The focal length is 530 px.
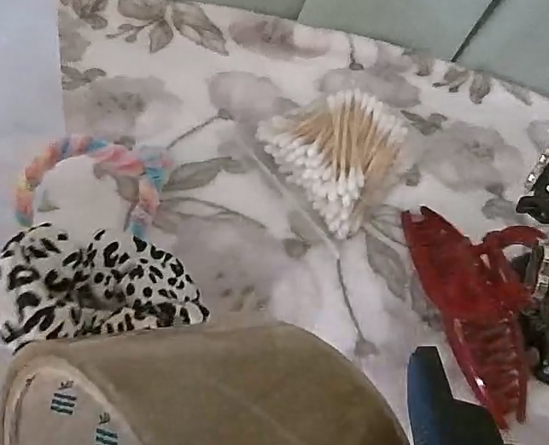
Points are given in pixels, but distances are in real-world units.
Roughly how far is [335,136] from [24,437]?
0.667 ft

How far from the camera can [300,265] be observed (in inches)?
9.68

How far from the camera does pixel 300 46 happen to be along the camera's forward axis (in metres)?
0.324

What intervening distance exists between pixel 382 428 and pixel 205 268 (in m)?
0.151

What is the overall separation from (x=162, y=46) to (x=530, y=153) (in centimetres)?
25.1

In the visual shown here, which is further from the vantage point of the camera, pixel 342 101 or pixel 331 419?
pixel 342 101

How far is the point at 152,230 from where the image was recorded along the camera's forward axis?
0.797 ft

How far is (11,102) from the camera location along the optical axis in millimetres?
179

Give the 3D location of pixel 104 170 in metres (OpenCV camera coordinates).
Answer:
(-0.087, -0.027, 0.259)

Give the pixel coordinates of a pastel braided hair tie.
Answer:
(90,180)

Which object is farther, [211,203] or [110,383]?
[211,203]

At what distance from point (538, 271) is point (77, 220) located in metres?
0.210

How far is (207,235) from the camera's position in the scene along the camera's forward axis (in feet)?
0.811

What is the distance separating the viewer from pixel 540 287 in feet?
0.651

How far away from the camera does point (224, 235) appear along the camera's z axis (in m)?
0.249

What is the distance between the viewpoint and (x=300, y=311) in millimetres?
233

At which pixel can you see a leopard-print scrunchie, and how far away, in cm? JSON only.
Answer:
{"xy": [90, 282], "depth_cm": 17.1}

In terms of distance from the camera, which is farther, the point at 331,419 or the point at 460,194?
the point at 460,194

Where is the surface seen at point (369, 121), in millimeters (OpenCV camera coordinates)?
(49, -53, 270)
